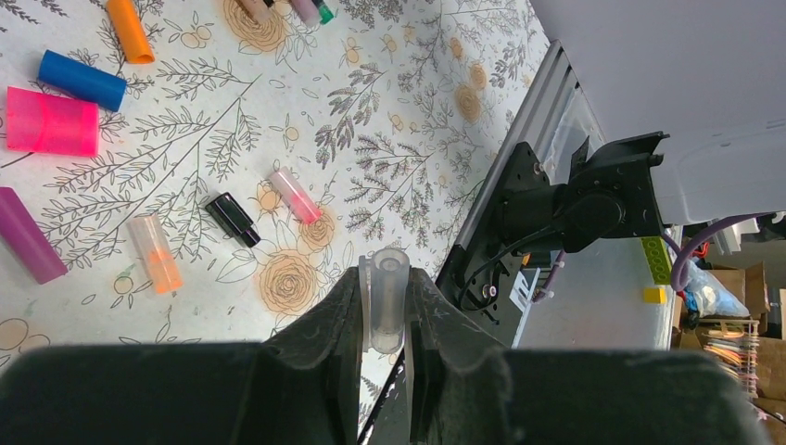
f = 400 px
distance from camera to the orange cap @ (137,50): 20 centimetres.
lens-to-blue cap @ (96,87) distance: 18 centimetres.
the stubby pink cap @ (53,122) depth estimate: 17 centimetres.
